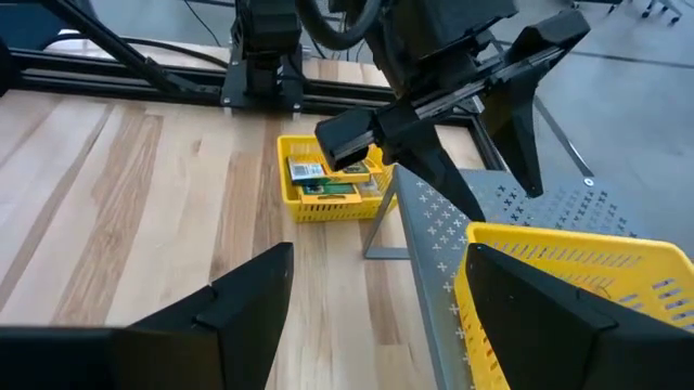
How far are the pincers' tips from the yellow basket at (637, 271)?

23.3 centimeters

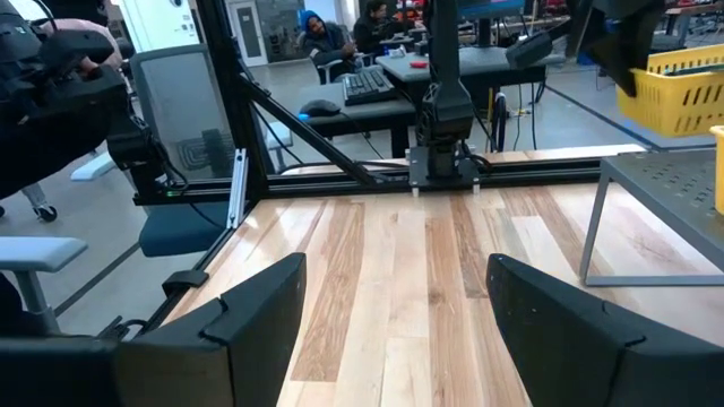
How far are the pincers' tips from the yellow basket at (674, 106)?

32.8 centimeters

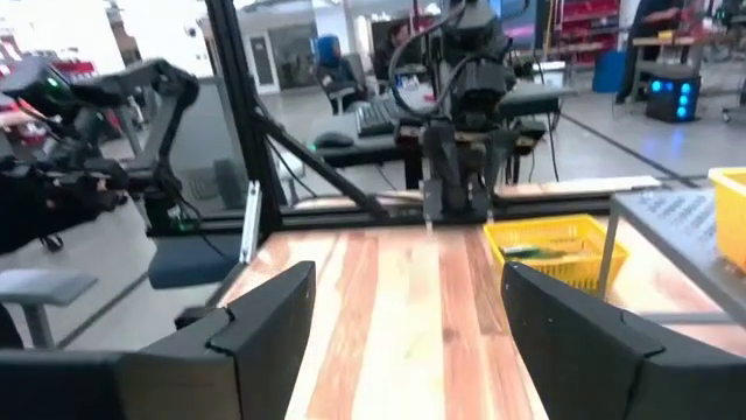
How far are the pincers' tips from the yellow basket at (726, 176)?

26.2 centimeters

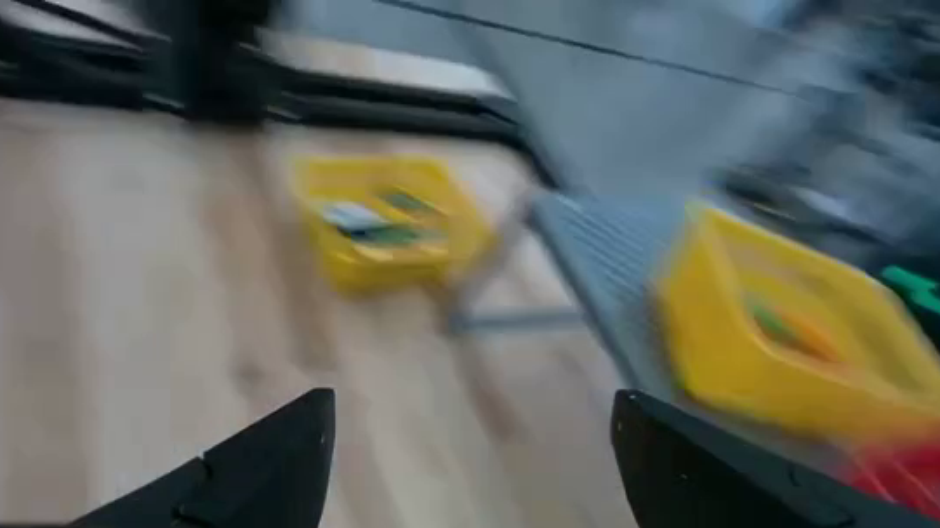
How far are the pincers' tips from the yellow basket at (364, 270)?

35.8 centimeters

